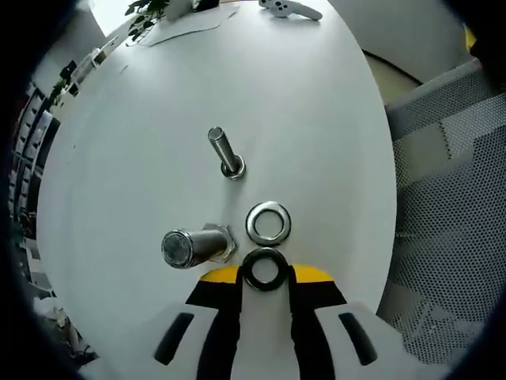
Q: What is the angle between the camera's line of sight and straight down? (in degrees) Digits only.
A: 15
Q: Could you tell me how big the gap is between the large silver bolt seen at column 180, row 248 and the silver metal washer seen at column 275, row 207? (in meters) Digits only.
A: 0.01
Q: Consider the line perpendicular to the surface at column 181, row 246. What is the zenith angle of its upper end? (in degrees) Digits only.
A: 10
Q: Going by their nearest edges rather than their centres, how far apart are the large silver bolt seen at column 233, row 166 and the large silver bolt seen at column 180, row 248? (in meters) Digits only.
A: 0.04
